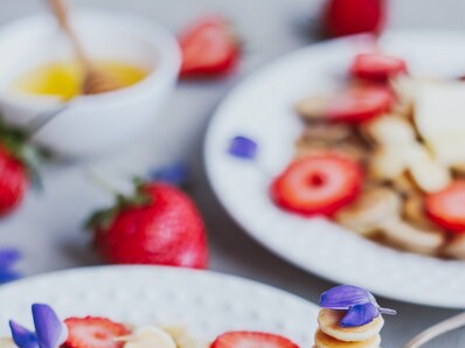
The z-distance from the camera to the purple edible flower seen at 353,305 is 43.0cm.
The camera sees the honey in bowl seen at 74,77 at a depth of 62.6cm.
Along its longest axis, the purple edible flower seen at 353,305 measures 2.4cm.
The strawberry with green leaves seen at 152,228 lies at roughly 53.0cm from the camera.
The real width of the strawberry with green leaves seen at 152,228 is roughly 3.2cm.
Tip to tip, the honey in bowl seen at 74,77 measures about 6.2cm.
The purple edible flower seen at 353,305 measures 1.3cm across.
